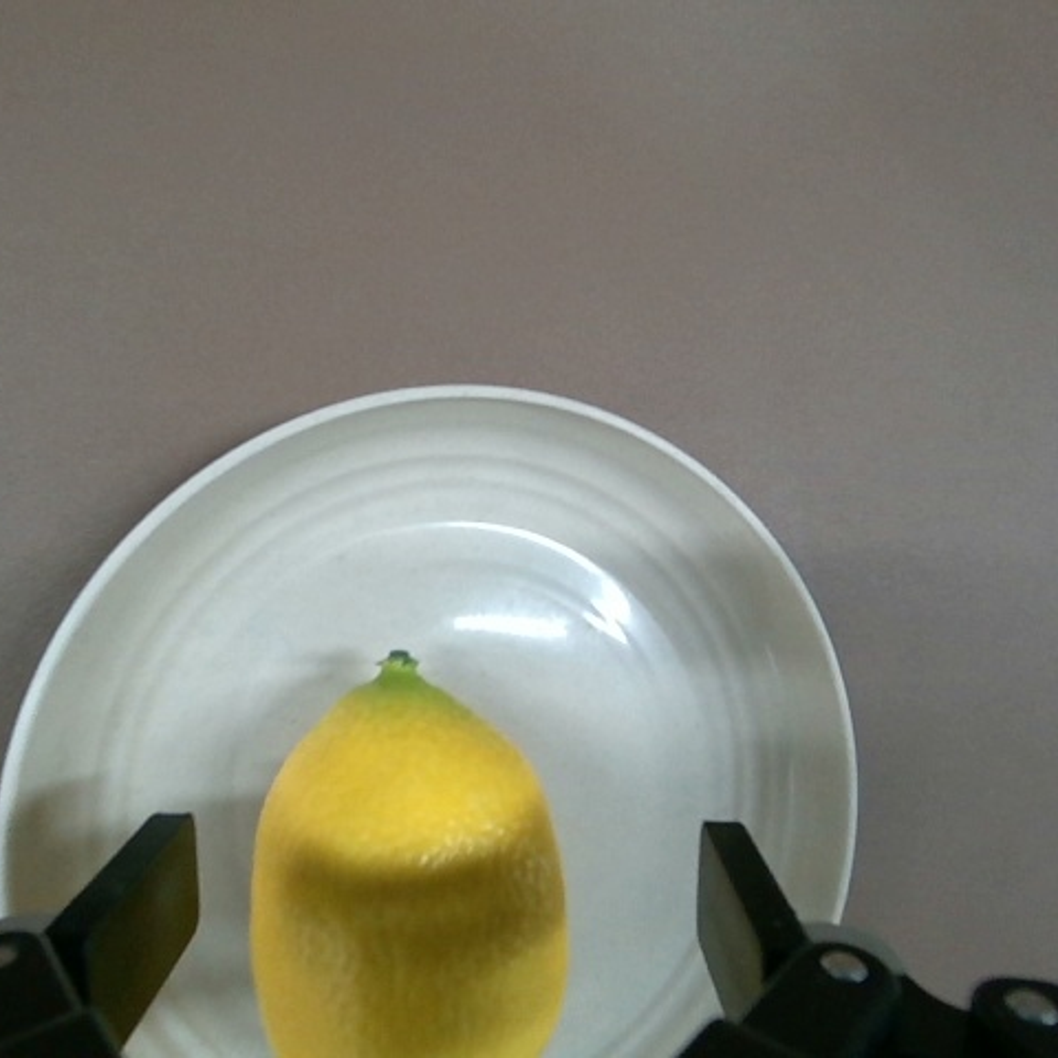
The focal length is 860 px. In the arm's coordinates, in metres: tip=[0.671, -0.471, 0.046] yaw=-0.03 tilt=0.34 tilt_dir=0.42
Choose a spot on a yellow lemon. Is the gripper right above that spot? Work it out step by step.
Yellow lemon: pixel (406, 818)
Where the gripper would land: (449, 861)
Error right in the image: about -0.010 m
Error up in the image: about 0.012 m
Image right, in the arm's axes = (cos(yaw), sin(yaw)) = (cos(-0.03), sin(-0.03)) = (1.000, -0.030)
Image up, in the arm's axes = (-sin(yaw), cos(yaw)) = (0.030, 1.000)
Move = error right * image right + error up * image up = -0.010 * (1.000, -0.030) + 0.012 * (0.030, 1.000) = (-0.010, 0.012) m
Goal = tip + move = (0.671, -0.471) + (-0.010, 0.012) = (0.661, -0.459) m
Length of the move = sqrt((-0.010)^2 + 0.012^2) = 0.016 m
Lined up (within 0.02 m)? 0.016 < 0.02, so yes
